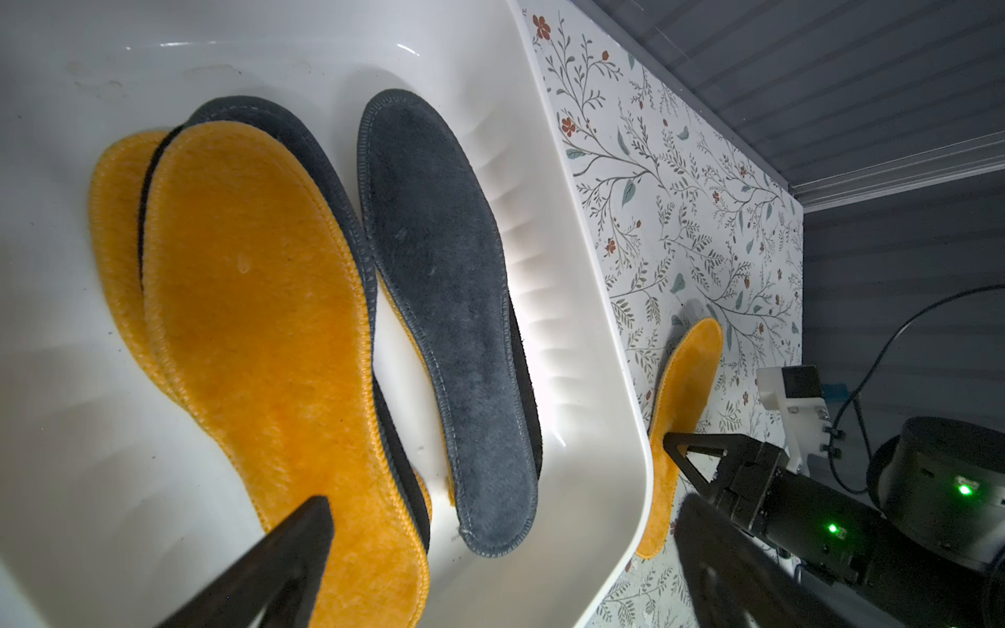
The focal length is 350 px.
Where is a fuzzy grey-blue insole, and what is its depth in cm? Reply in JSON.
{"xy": [440, 298], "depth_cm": 20.0}
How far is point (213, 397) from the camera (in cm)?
13.8
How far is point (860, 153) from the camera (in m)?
0.54
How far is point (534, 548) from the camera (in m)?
0.24
